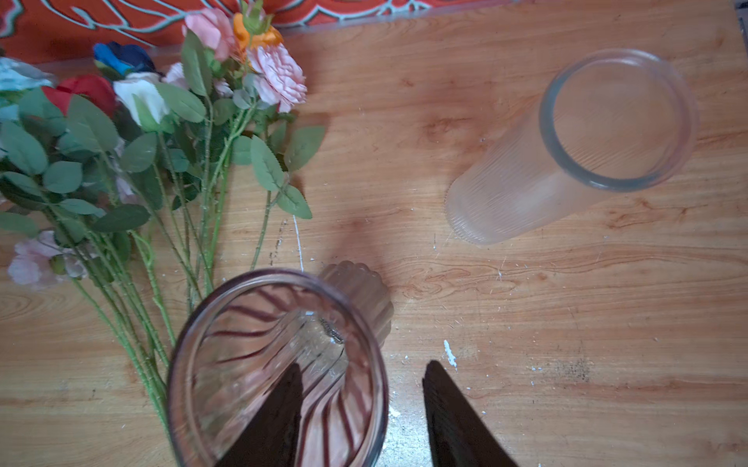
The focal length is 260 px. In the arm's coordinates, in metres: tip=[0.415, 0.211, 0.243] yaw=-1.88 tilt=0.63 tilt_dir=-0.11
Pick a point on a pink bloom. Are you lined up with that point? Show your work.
Pink bloom: pixel (279, 83)
Spot straight below the gripper: (366, 362)
Offset right in the image ~ -0.112 m
Offset up in the image ~ 0.222 m
Image right, in the arm's axes = (cos(yaw), sin(yaw)) = (cos(-1.88), sin(-1.88)) = (-0.304, -0.953)
Image up, in the arm's axes = (-sin(yaw), cos(yaw)) = (0.953, -0.304)
Move = offset right * image right + offset up * image up = -0.112 * (-0.304, -0.953) + 0.222 * (0.953, -0.304) = (0.246, 0.039) m
Target = tip + move = (0.415, 0.211) + (0.246, 0.039) = (0.661, 0.250) m
Length of the move = sqrt(0.246**2 + 0.039**2) = 0.249 m
Lined up (within 0.02 m)? 0.249 >= 0.02, so no
